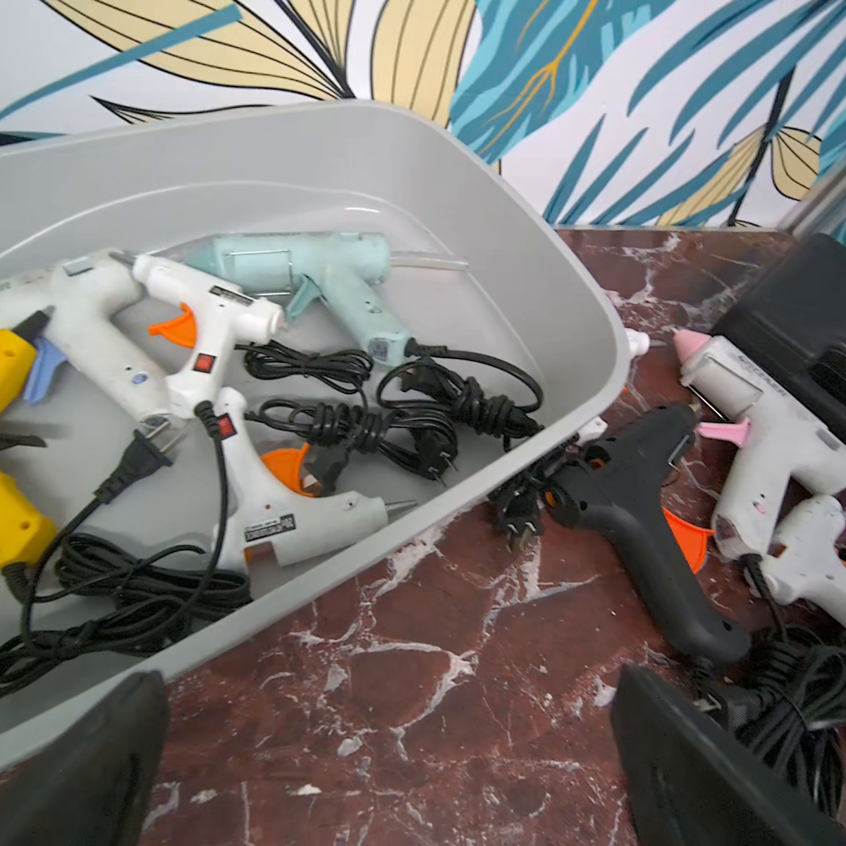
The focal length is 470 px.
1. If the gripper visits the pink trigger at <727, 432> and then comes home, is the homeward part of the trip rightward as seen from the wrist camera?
no
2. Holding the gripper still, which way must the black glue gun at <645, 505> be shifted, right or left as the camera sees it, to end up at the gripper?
left
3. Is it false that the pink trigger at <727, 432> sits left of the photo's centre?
yes
